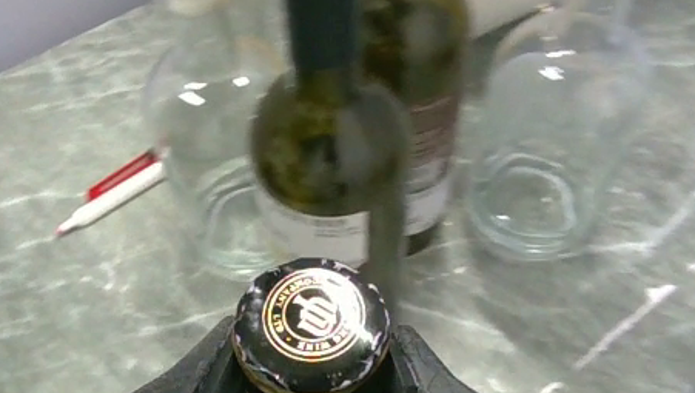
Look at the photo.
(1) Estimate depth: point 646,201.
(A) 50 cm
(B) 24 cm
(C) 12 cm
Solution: (A)
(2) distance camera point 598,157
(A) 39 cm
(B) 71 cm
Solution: (A)
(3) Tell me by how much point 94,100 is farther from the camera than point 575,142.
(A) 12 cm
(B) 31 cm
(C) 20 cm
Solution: (C)
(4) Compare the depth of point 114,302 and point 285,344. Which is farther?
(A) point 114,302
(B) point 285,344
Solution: (A)
